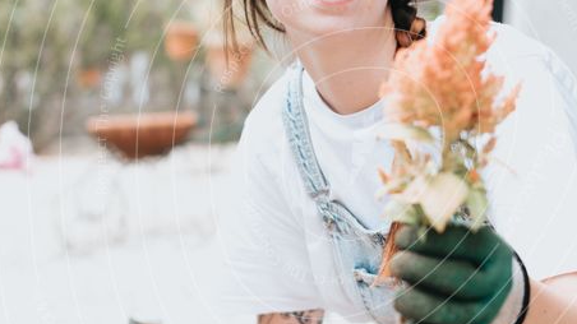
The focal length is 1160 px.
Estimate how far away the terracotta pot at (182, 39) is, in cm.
427.7
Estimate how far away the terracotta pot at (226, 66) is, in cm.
452.7
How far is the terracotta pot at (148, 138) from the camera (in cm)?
371.3
